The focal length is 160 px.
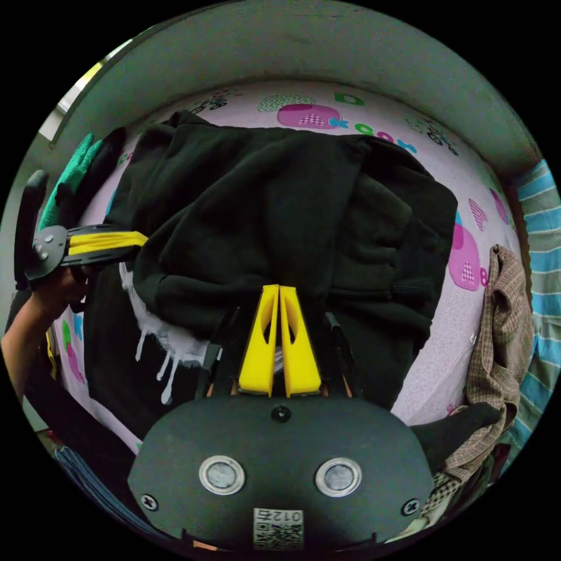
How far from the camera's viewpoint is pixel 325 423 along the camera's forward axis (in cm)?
3.9

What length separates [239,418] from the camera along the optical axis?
40mm

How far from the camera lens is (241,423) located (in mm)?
39

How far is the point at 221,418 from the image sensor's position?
4.0 centimetres

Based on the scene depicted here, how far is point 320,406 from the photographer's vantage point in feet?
0.144
